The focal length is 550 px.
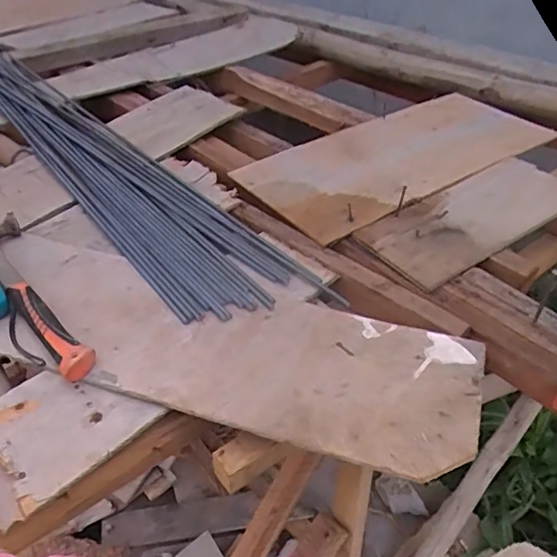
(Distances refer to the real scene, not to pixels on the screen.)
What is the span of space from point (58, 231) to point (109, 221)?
7.7 centimetres

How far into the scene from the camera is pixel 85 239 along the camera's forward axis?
78.9 cm

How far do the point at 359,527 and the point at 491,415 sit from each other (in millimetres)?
615

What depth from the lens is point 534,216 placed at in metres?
0.842

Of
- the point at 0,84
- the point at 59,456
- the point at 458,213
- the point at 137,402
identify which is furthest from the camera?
the point at 0,84

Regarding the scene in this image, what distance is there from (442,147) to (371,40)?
0.657 m

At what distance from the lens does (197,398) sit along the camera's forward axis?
1.922ft

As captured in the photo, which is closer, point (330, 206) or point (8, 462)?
point (8, 462)

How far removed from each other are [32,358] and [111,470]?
0.167m

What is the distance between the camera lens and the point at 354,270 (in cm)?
75.5

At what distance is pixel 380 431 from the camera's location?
554mm

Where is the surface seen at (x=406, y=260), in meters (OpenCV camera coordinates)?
(0.176, -0.024, 0.770)

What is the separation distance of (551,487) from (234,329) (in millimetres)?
1484

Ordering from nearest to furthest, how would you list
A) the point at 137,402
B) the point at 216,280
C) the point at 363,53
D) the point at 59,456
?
the point at 59,456 → the point at 137,402 → the point at 216,280 → the point at 363,53

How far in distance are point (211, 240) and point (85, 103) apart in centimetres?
60.1

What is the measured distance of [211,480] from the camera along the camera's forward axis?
1393mm

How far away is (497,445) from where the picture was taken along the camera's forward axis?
4.335ft

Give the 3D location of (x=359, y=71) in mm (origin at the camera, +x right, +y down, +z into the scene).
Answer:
(220, -565, 1551)

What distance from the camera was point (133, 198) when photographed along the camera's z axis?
2.856 ft

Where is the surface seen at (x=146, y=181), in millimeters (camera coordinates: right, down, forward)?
(-216, -158, 898)

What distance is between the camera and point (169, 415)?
59.2cm

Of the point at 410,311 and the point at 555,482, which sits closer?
the point at 410,311

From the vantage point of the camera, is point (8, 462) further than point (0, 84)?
No
